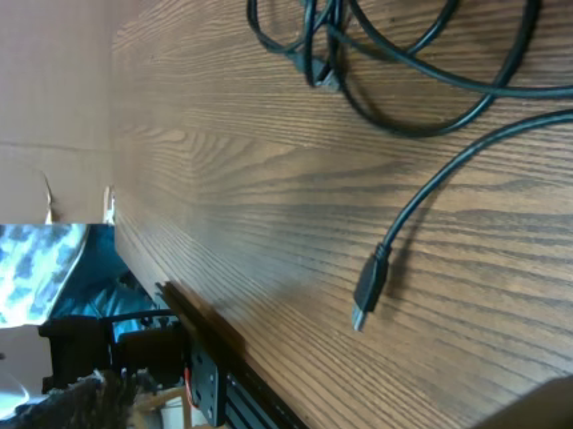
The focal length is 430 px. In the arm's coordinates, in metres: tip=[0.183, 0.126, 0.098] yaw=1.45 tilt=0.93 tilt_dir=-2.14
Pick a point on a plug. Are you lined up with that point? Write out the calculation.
Plug: at (373, 273)
Where the gripper would land, going straight down: (572, 315)
Error right in the image ≈ -0.102 m
Error up in the image ≈ 0.004 m
Image right, in the arm's axes = (cos(yaw), sin(yaw)) = (cos(1.45), sin(1.45)) = (0.121, 0.993)
Image up, in the arm's axes = (-sin(yaw), cos(yaw)) = (-0.993, 0.121)
Move = error right × image right + error up × image up = -0.102 × (0.121, 0.993) + 0.004 × (-0.993, 0.121) = (-0.016, -0.101) m
New position = tip + move = (0.183, 0.126) + (-0.016, -0.101) = (0.167, 0.025) m
Length of the move = √((-0.016)² + (-0.101)²) = 0.102 m
Lined up (within 0.02 m)? 0.102 ≥ 0.02, so no
